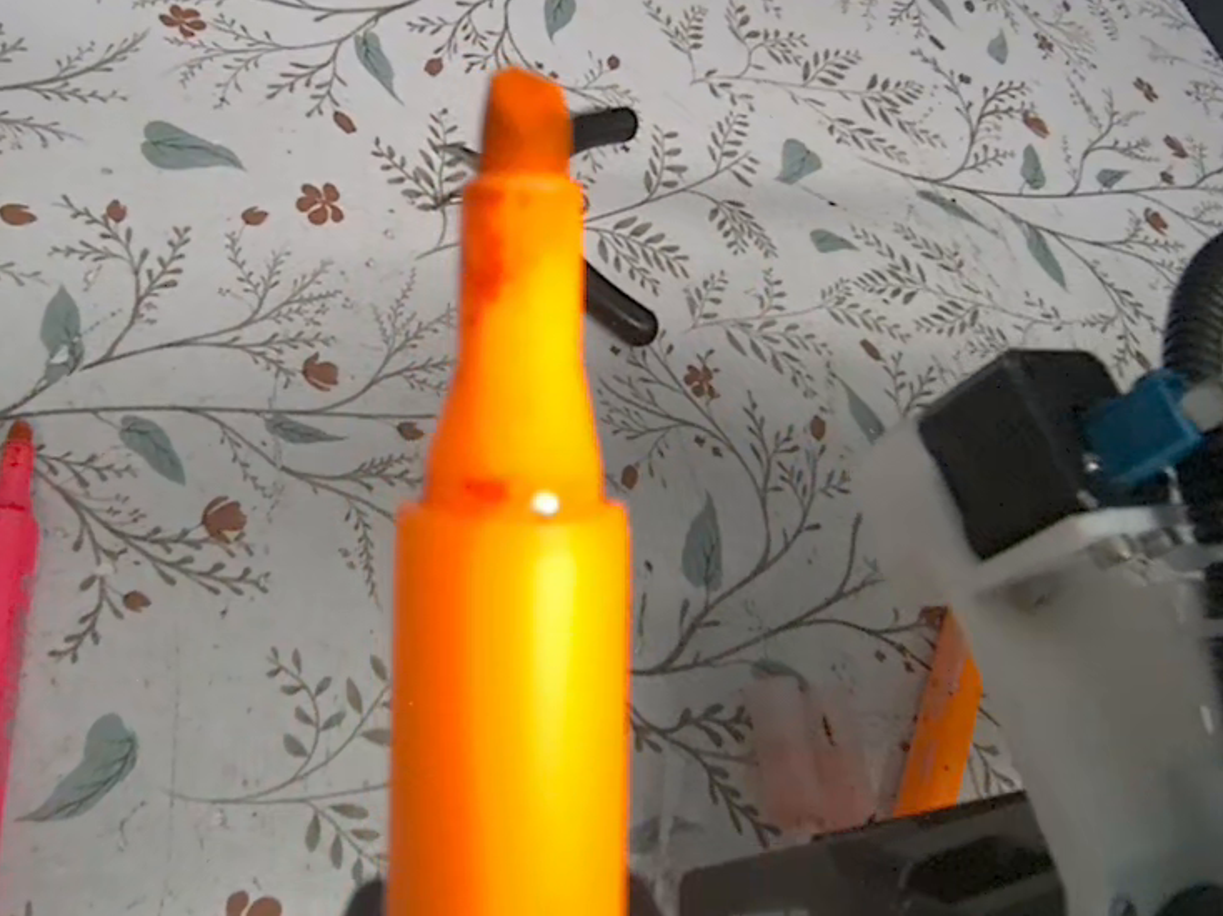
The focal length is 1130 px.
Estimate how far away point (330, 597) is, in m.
0.301
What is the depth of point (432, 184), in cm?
39.4
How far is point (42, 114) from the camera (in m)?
0.348
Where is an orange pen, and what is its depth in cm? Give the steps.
Location: (517, 545)
Endpoints: (393, 683), (628, 686)
Span in the image = √((628 − 393)² + (686 − 683)²) = 235 px
Actual span ≈ 1.5 cm
Depth = focal length × actual span / span in the image = 1130 × 1.5 / 235 = 7.2 cm
